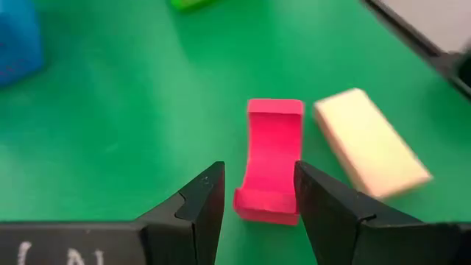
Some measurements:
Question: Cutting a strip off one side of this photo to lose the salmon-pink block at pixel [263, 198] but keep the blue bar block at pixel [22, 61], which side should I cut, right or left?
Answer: Right.

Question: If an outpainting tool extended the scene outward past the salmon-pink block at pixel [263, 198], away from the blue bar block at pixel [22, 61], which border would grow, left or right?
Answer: Right.

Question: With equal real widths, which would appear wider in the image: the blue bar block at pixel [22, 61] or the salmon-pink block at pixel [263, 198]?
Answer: The salmon-pink block.

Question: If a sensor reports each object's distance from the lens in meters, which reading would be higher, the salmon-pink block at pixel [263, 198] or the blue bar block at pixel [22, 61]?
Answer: The blue bar block.

